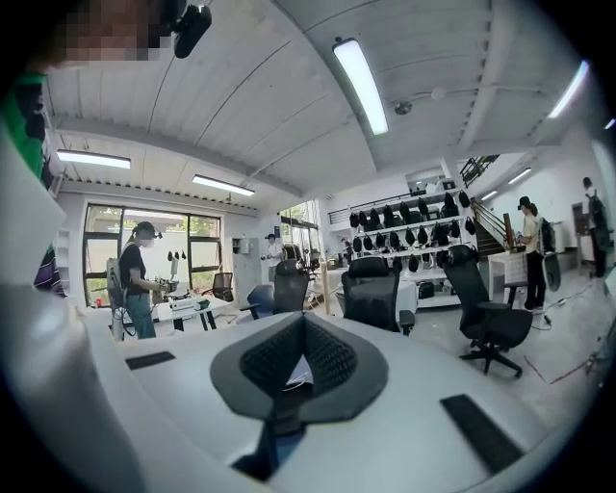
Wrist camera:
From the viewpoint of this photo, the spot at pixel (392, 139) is 1.92 meters away.
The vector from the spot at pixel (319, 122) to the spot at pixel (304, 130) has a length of 0.24 meters.
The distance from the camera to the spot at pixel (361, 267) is 1.26 meters.
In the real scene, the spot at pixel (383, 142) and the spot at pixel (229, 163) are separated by 2.66 meters, point to point.
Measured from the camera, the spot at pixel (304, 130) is 1.77 meters away.
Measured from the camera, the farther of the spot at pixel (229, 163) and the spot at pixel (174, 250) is the spot at pixel (174, 250).
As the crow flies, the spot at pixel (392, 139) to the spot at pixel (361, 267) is 2.27 meters.
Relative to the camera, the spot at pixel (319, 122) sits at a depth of 1.64 meters.
